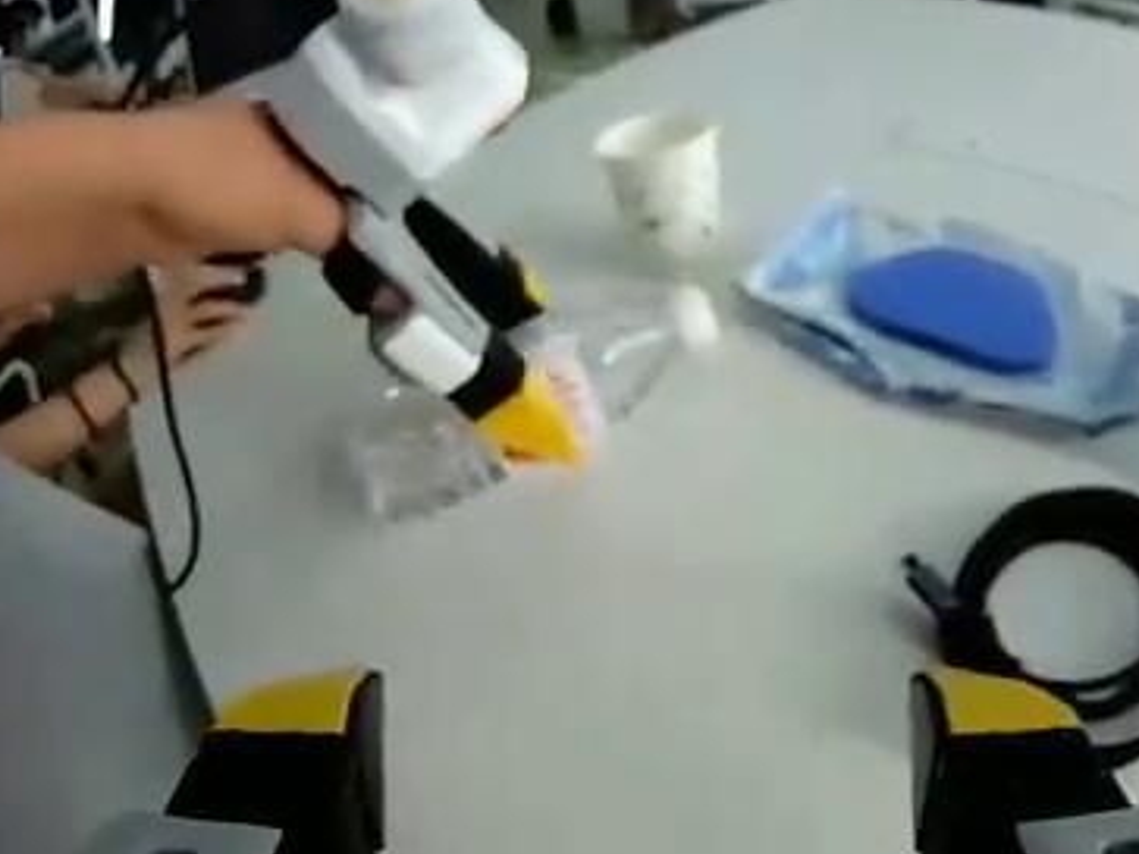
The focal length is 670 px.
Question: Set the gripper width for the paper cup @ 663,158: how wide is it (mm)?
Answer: Around 60mm.

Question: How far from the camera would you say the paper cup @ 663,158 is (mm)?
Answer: Around 338mm.

